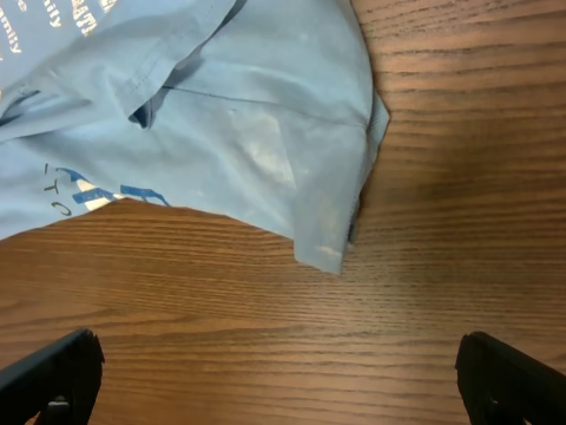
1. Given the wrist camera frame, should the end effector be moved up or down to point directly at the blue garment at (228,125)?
That's a move up.
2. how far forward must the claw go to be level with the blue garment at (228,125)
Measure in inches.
I'd say 5.7 inches.
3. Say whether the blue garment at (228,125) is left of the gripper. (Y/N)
Y
